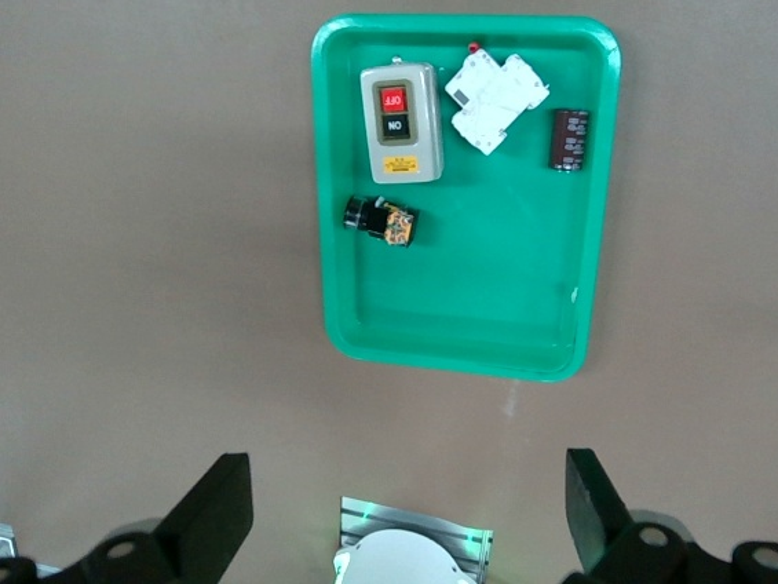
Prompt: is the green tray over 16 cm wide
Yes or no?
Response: Yes

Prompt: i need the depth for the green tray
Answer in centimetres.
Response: The camera is 53.7 cm from the green tray.

